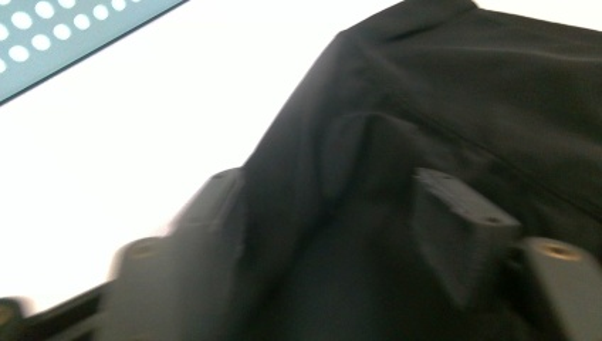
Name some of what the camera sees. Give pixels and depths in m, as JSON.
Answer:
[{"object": "cloth", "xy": [368, 142], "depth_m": 0.164}]

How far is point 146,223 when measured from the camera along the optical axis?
149mm

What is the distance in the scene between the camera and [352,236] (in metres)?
0.13

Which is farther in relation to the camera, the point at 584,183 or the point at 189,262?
the point at 584,183

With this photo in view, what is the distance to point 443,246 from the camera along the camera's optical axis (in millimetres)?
79

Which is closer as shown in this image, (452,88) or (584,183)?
(584,183)

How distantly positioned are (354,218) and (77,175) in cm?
15.3

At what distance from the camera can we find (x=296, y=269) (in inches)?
4.69

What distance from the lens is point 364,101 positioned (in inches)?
7.19

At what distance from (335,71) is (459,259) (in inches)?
6.09

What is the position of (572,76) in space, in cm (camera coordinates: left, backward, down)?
(-14.9, -16.7, -5.1)

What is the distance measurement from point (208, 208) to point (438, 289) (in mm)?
77

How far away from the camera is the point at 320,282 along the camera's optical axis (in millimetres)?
113

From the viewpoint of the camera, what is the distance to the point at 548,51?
0.19 meters

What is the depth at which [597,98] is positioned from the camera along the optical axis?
0.16 metres

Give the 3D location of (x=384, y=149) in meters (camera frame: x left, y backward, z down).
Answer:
(-0.043, -0.159, -0.010)

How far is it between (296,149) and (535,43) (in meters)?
0.17

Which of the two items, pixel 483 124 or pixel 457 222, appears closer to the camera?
pixel 457 222
